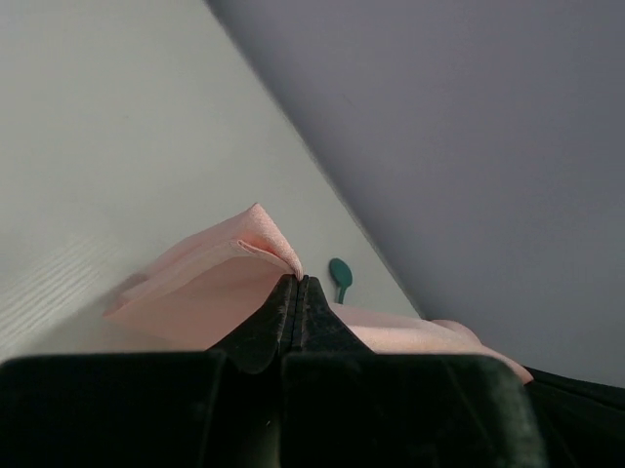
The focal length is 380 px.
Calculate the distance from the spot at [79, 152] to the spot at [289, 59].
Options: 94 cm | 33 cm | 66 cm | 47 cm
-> 33 cm
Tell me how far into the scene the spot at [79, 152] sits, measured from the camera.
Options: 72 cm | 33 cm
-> 33 cm
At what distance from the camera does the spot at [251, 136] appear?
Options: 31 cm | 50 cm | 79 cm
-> 50 cm
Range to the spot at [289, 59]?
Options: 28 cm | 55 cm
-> 55 cm
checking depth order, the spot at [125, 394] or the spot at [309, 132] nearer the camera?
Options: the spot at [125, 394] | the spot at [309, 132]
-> the spot at [125, 394]
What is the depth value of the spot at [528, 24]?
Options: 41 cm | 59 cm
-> 41 cm
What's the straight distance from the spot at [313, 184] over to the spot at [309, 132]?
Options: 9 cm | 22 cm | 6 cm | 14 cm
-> 9 cm
